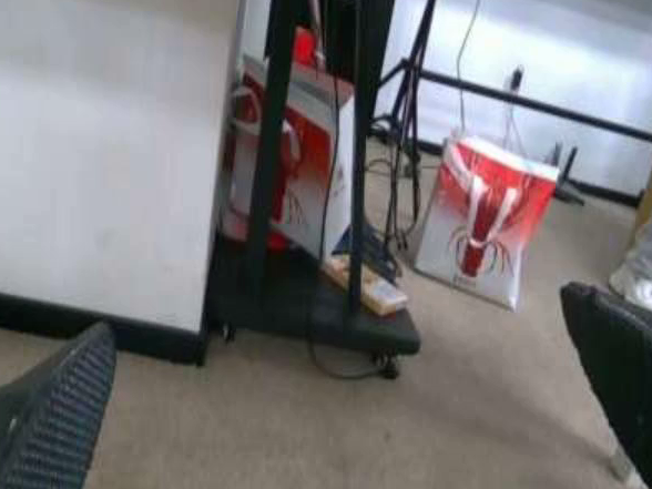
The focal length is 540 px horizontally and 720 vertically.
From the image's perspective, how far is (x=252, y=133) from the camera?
106.1 cm

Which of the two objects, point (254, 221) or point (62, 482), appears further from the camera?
point (254, 221)

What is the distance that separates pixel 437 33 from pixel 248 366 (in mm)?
2293

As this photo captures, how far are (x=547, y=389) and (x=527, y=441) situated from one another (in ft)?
0.700

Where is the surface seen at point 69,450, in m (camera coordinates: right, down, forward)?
(-0.045, 0.027, 0.090)

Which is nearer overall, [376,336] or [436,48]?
[376,336]

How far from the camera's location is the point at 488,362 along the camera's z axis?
1234mm

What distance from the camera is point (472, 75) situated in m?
2.993

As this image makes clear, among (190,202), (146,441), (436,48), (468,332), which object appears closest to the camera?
(146,441)

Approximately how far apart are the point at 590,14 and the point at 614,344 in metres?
3.308

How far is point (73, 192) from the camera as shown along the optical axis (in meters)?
0.829

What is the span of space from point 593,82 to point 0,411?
11.270 feet

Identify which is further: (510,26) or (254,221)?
(510,26)

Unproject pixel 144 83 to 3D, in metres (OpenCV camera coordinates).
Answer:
(-0.270, -0.179, 0.797)

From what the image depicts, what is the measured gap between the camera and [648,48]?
306.4 cm

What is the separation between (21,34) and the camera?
2.484 ft

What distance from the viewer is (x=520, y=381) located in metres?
1.195

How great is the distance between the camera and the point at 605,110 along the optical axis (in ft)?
10.287

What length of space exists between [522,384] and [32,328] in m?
0.981

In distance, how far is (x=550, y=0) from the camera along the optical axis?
293.3 centimetres

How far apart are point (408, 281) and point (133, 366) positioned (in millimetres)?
819

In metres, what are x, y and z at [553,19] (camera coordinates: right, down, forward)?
(1.202, -0.888, 2.965)

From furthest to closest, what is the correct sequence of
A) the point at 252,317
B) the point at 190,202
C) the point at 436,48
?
the point at 436,48, the point at 252,317, the point at 190,202
